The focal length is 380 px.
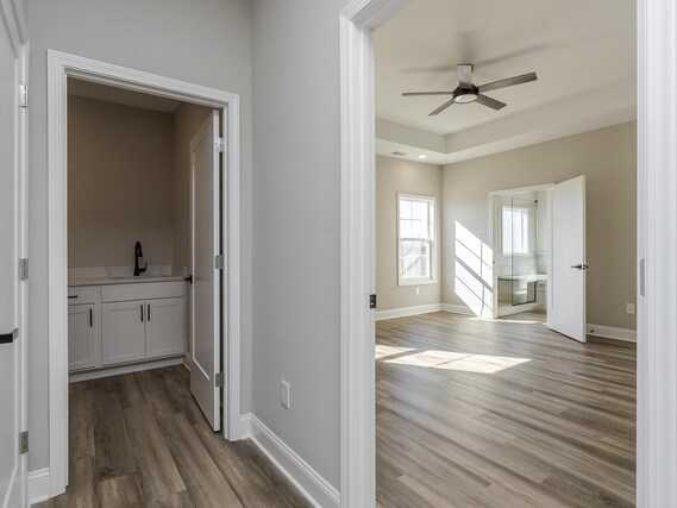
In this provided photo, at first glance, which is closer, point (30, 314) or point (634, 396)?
point (30, 314)

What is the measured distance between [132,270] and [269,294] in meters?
2.75

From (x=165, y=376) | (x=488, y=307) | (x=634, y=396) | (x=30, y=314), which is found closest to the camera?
(x=30, y=314)

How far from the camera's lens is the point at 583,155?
17.1ft

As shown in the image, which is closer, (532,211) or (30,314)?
(30,314)

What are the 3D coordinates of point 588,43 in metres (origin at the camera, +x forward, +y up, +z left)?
(3.42, 1.86, -2.20)

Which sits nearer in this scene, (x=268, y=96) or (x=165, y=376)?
(x=268, y=96)

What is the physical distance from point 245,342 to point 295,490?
890mm

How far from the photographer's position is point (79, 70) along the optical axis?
1923 mm

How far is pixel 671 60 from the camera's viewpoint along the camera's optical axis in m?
0.76

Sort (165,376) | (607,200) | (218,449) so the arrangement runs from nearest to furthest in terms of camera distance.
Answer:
(218,449)
(165,376)
(607,200)

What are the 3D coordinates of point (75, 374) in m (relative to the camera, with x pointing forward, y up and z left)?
(3.32, -1.05, 2.30)

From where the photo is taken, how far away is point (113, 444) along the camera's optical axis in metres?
2.29

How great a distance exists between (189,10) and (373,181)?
5.44 ft

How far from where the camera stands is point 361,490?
1.55 m

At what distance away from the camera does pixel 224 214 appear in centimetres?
239

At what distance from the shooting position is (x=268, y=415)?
7.30 feet

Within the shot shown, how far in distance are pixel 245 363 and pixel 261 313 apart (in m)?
0.36

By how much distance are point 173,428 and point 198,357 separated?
0.52 m

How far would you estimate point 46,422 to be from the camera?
1.83m

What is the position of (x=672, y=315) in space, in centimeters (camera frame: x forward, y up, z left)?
(76, -12, -65)

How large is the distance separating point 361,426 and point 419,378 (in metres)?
2.01

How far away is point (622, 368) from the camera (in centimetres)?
374
